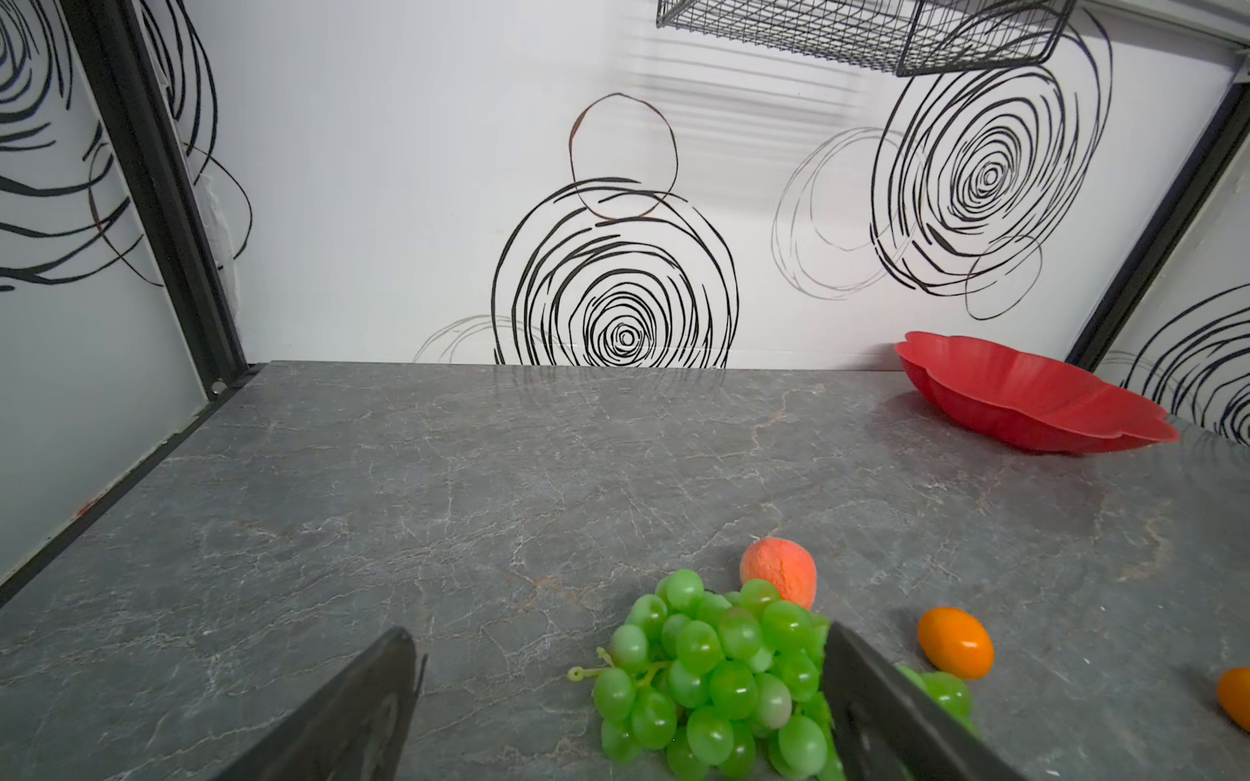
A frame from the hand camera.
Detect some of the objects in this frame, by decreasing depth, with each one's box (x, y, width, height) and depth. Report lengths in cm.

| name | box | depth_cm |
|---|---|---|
| red plastic bowl | [895, 331, 285, 121] | 54.9 |
| small orange fruit | [740, 538, 77, 71] | 24.1 |
| small orange fruit | [918, 607, 76, 72] | 22.9 |
| green grape bunch | [568, 569, 407, 212] | 18.1 |

